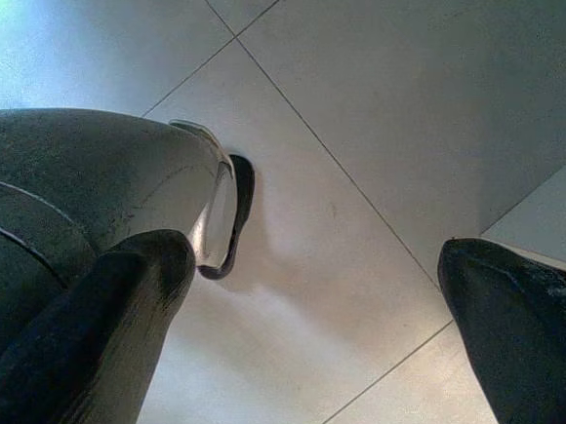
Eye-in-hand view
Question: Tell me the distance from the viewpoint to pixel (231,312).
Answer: 63.3 cm

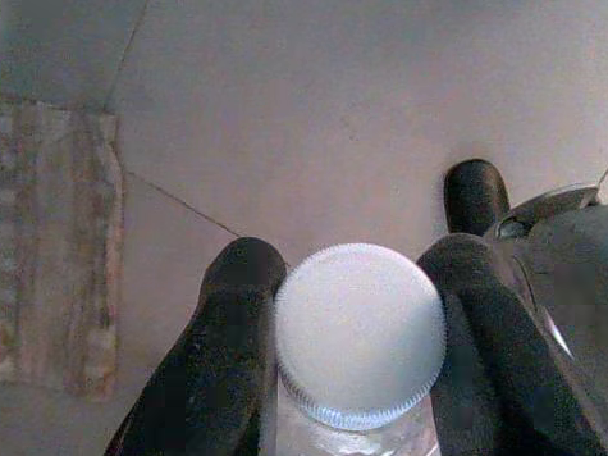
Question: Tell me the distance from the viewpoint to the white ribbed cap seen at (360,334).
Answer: 7.9 cm

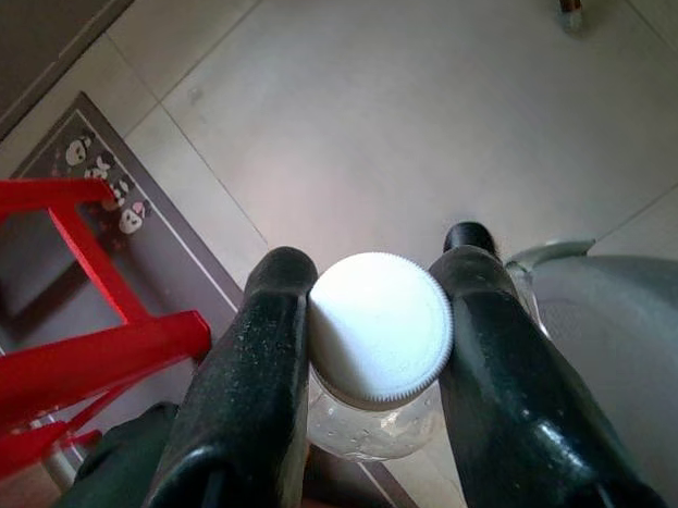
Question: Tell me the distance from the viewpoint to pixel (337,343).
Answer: 8.0 cm

